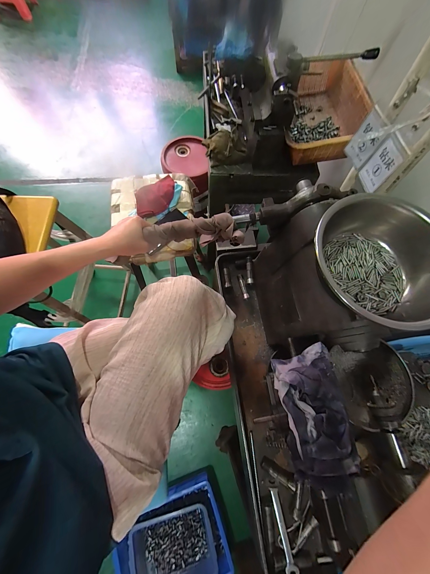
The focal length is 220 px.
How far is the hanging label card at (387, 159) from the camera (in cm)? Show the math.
Opposite edges: (403, 140), (361, 185)
Real size ≈ 12.5 cm
Apparent size = √((403 − 361)² + (185 − 140)²) = 62 px
Distance from the camera = focal length × real size / apparent size = 220 × 12.5 / 62 = 44.4 cm
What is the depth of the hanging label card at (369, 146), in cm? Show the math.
Opposite edges: (385, 117), (352, 164)
Real size ≈ 12.1 cm
Apparent size = √((385 − 352)² + (164 − 117)²) = 57 px
Distance from the camera = focal length × real size / apparent size = 220 × 12.1 / 57 = 46.7 cm
